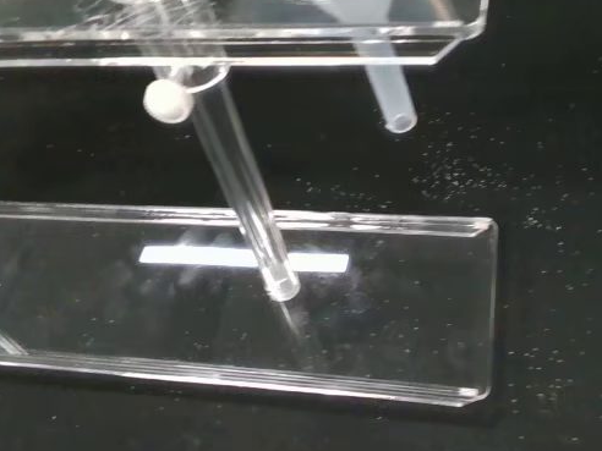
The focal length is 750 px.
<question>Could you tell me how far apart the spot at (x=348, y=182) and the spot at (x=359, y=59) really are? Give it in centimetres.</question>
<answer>21.5</answer>
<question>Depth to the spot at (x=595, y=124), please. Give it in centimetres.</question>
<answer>39.8</answer>
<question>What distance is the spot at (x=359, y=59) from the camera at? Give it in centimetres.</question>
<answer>19.3</answer>
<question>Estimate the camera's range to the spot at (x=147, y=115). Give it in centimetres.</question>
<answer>47.4</answer>
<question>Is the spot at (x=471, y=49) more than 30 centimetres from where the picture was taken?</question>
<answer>Yep.</answer>
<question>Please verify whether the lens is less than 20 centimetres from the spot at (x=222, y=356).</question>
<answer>Nope.</answer>
